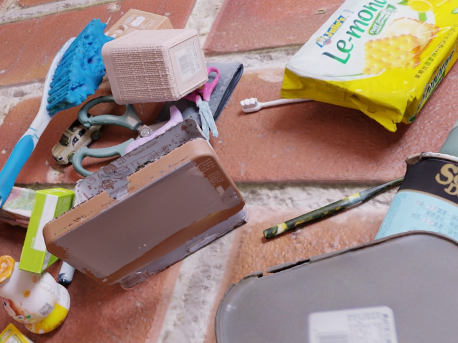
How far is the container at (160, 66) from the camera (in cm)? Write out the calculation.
Edge pixels: (104, 66), (206, 66)
Real size parallel to the image plane ≈ 13.9 cm
Size in pixels = 206 − 104 = 102 px
Focal length ≈ 570 px
Depth = focal length × real size / size in pixels = 570 × 13.9 / 102 = 77.7 cm
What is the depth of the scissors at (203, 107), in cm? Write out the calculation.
Edge pixels: (209, 66), (206, 140)
Real size parallel to the image plane ≈ 10.1 cm
Size in pixels = √((209 − 206)² + (140 − 66)²) = 74 px
Depth = focal length × real size / size in pixels = 570 × 10.1 / 74 = 77.8 cm
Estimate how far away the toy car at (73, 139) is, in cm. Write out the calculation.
Edge pixels: (56, 162), (101, 125)
Real size parallel to the image plane ≈ 8.8 cm
Size in pixels = √((101 − 56)² + (162 − 125)²) = 58 px
Depth = focal length × real size / size in pixels = 570 × 8.8 / 58 = 86.5 cm
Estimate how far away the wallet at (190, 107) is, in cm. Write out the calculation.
Edge pixels: (159, 122), (223, 62)
Real size parallel to the image plane ≈ 12.6 cm
Size in pixels = √((223 − 159)² + (122 − 62)²) = 88 px
Depth = focal length × real size / size in pixels = 570 × 12.6 / 88 = 81.6 cm
